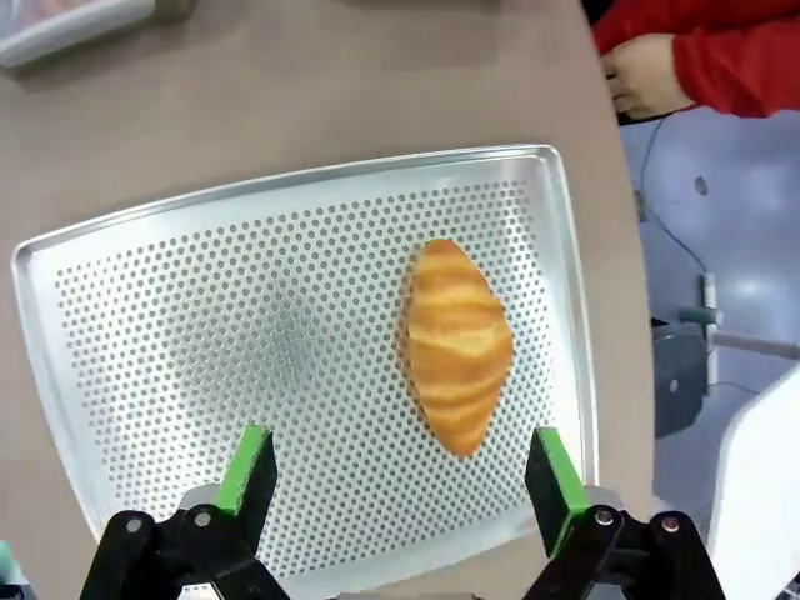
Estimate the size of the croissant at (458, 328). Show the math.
Physical size ≈ 14.1 cm
Opposite edges: (456, 246), (463, 457)
Apparent size = √((463 - 456)² + (457 - 246)²) = 211 px
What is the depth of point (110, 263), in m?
0.253
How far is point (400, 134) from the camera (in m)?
0.299
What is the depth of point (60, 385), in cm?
24.6
